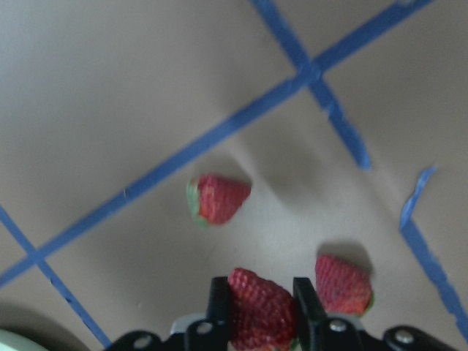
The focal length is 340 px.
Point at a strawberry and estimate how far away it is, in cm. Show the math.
Pixel: (259, 310)
Opposite edges: (233, 309), (295, 309)
Span in pixels = 295 - 233 = 62 px
Real span ≈ 2.6 cm
Depth = focal length * real span / span in pixels = 340 * 2.6 / 62 = 14.3 cm
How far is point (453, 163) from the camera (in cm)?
18.0
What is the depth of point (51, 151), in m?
0.225
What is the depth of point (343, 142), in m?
0.187
